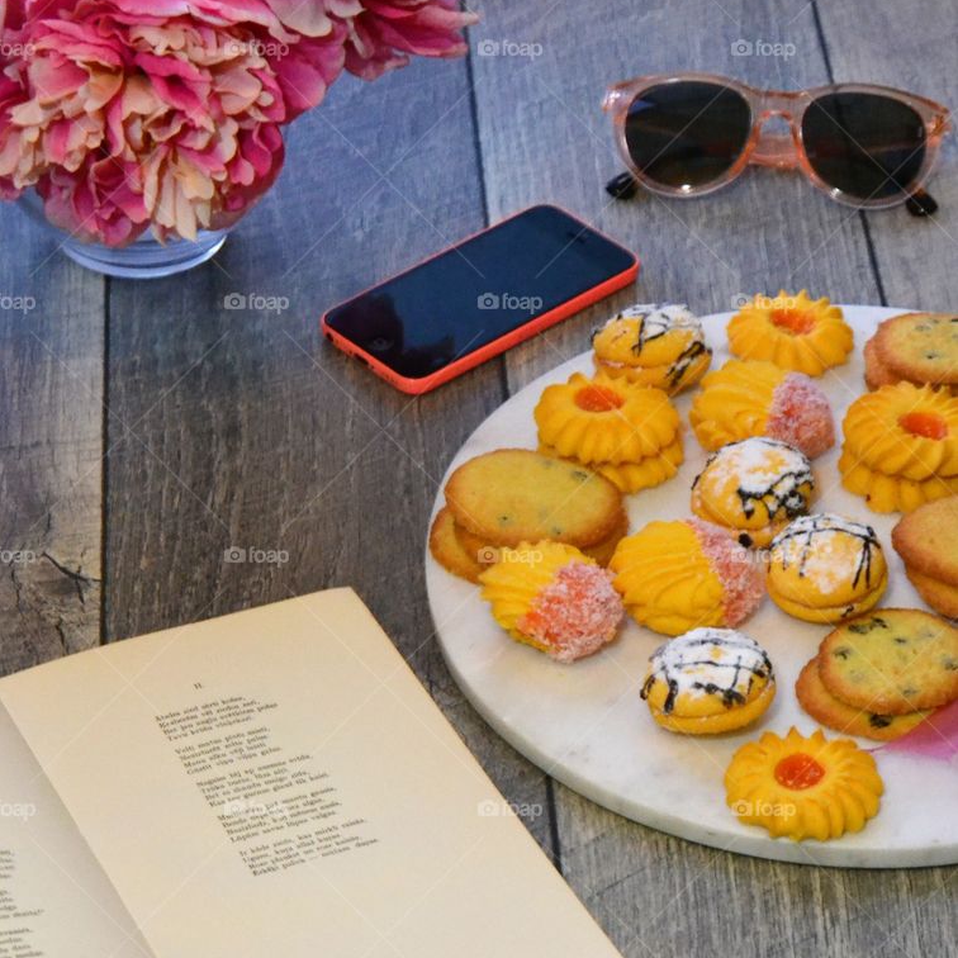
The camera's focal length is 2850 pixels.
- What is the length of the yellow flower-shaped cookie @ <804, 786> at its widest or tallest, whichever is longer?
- 4.9 cm
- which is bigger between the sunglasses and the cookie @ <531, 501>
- the sunglasses
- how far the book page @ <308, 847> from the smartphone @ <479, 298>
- 28.5 cm
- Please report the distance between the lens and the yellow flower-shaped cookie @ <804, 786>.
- 88.5 cm
